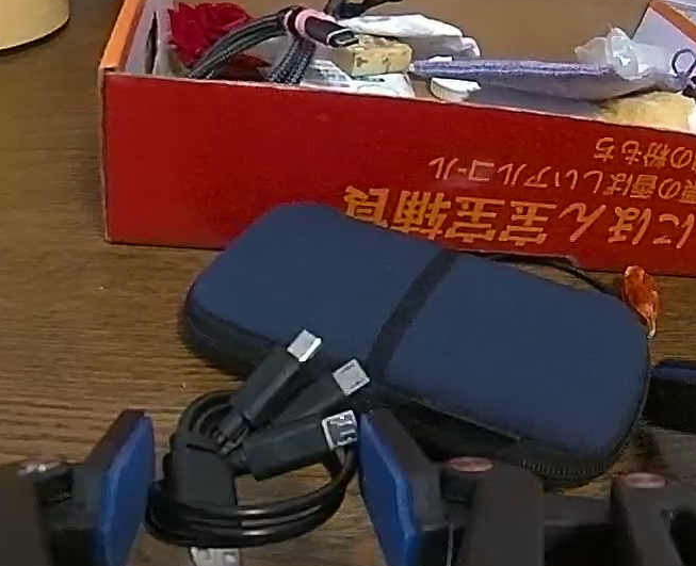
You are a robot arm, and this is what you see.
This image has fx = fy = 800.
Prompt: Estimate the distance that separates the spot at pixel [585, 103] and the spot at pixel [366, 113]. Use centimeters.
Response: 12.6 centimeters

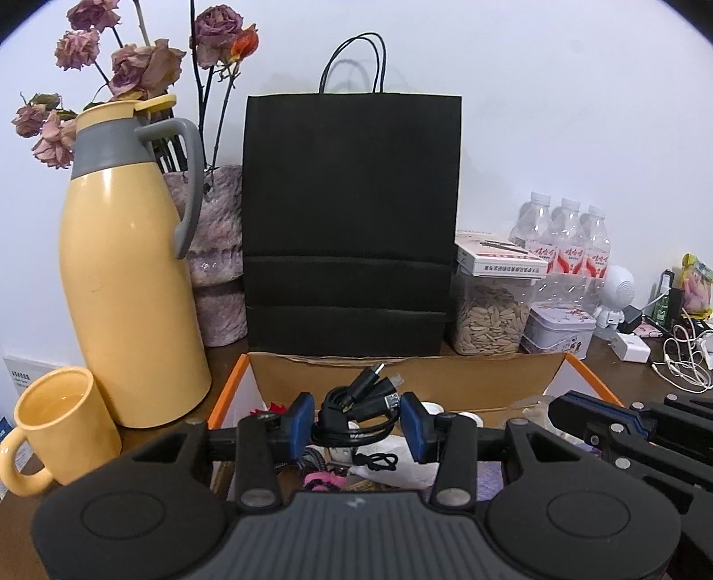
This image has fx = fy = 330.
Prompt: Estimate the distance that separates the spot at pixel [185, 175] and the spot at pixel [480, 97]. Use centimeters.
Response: 43.2 centimeters

